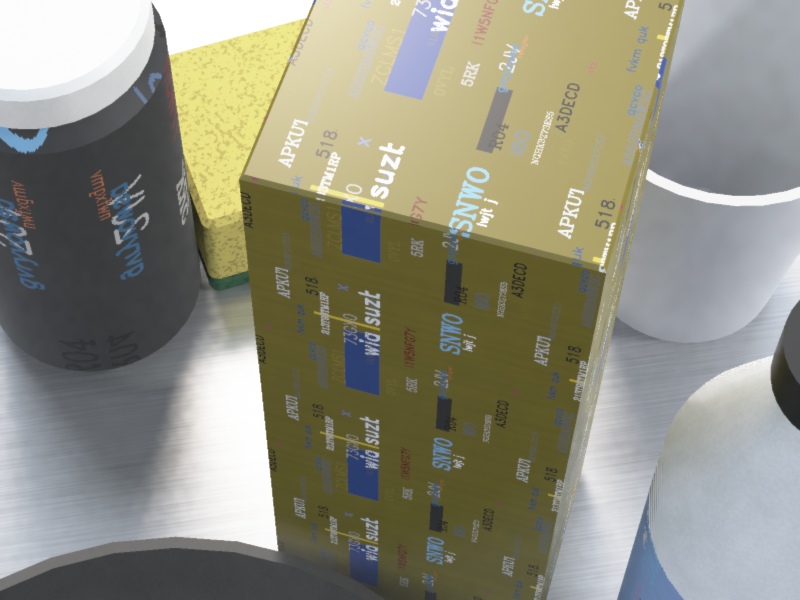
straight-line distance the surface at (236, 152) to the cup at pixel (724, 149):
14.9 centimetres
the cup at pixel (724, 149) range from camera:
57.6 centimetres
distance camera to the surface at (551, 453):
39.0 centimetres
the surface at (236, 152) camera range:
55.5 centimetres
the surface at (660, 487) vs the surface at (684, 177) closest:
the surface at (660, 487)
